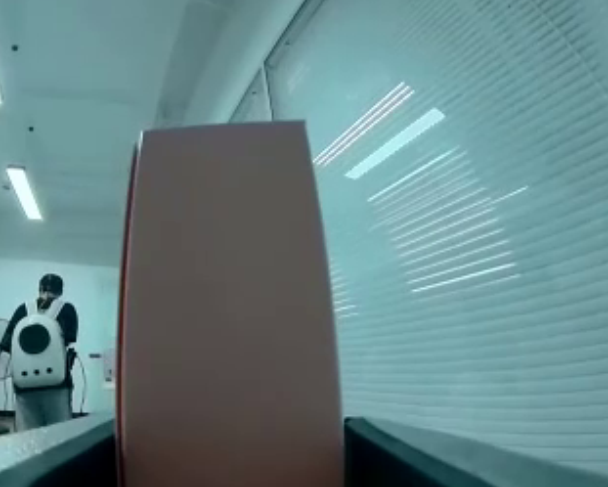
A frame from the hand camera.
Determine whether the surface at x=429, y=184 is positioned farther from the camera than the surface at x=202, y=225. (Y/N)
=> Y
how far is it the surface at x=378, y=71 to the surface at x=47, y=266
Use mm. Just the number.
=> 5147
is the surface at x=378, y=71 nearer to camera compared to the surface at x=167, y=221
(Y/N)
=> N
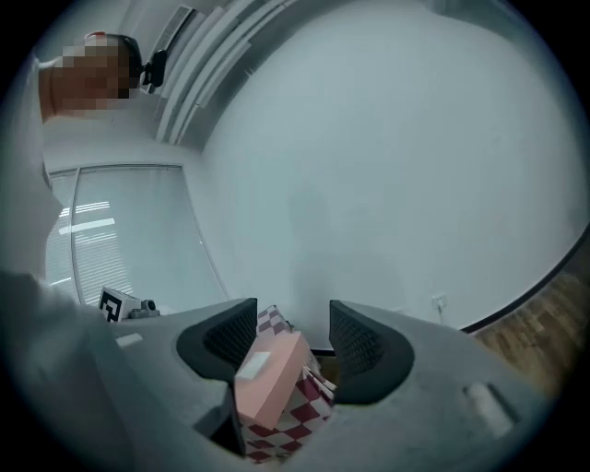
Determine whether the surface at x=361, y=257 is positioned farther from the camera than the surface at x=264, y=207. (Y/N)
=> N
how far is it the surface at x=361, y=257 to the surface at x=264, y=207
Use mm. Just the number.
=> 742
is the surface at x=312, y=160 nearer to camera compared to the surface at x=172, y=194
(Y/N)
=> Y
